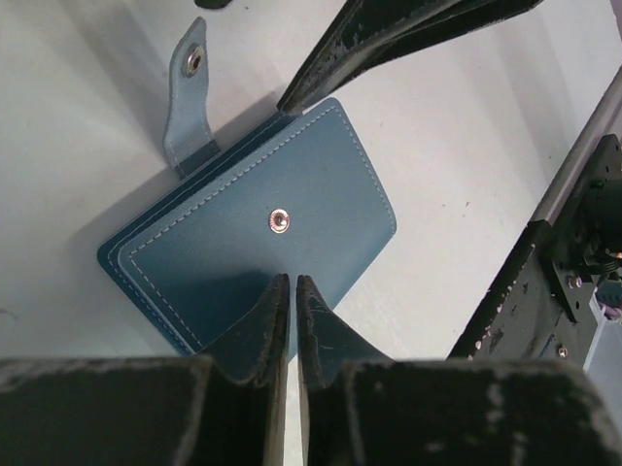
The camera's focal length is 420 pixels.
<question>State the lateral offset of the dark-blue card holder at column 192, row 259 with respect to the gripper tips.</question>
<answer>3.1 centimeters to the left</answer>
